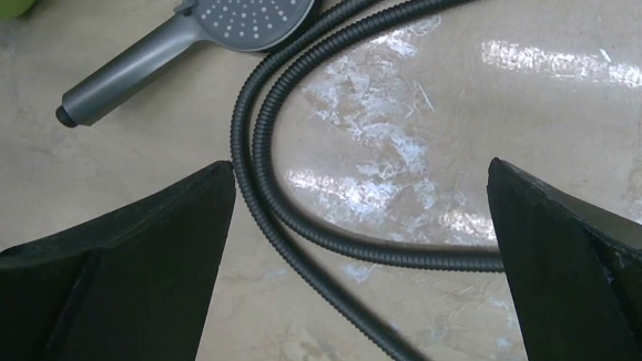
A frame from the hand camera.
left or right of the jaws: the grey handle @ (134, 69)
Left.
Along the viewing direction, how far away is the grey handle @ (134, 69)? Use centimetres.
About 33.6 centimetres.
